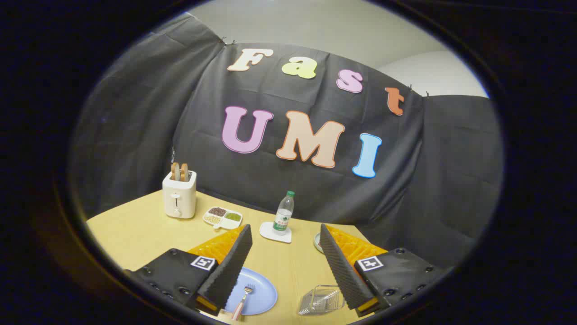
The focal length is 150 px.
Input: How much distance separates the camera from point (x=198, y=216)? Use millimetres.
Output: 516 mm.
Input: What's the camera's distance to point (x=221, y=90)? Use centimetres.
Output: 74.7 cm.
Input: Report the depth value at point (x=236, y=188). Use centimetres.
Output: 85.6 cm.
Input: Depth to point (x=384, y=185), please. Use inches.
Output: 33.6 in.
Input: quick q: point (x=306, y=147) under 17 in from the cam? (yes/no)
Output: No.
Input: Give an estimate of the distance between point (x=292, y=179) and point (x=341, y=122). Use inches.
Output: 19.8 in.
